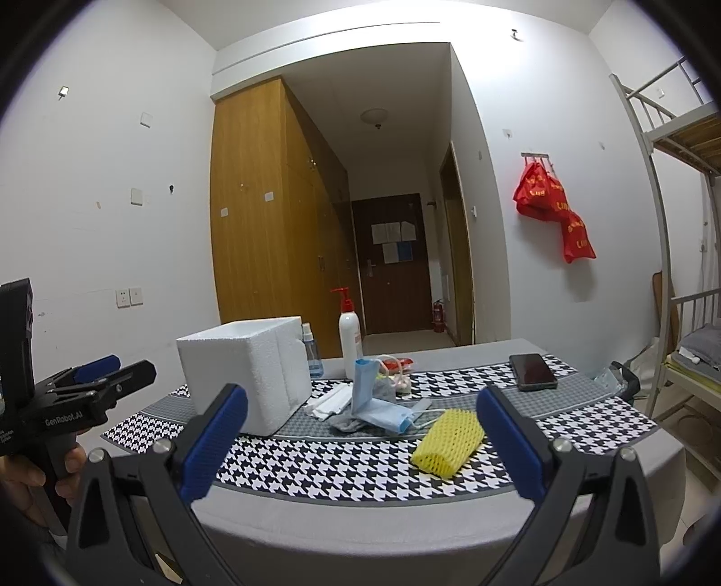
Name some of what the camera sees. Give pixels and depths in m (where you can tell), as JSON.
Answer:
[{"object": "grey cloth", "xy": [356, 424], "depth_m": 0.380}, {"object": "black phone", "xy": [533, 371], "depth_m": 0.445}, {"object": "small spray bottle", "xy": [313, 352], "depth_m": 0.635}, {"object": "yellow foam net sleeve", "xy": [449, 442]}, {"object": "white pump bottle", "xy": [350, 341], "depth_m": 0.580}, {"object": "white foam box", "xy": [246, 370], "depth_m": 0.360}]

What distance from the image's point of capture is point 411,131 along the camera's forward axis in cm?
277.1

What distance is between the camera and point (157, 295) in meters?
1.194

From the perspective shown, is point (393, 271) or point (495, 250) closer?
point (495, 250)

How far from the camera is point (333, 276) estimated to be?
270.4 centimetres

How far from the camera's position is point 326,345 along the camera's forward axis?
227.4 centimetres

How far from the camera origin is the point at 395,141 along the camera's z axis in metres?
3.054

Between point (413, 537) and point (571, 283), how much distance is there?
165.8 centimetres

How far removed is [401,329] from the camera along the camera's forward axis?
4.157 meters

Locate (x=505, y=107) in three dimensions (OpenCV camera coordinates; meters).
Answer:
(0.886, -1.217, 1.189)

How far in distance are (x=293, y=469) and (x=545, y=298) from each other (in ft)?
5.086

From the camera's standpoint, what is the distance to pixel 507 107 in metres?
1.186

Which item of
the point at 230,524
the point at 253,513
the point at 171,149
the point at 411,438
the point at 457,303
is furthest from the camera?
the point at 457,303

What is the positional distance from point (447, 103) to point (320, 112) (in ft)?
3.908

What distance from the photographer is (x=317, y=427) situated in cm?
40.3

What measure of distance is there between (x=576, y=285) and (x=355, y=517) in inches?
67.05

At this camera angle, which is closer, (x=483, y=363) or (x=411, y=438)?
(x=411, y=438)

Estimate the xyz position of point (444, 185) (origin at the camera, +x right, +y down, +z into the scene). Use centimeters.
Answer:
(92.2, -132.7, 273.7)
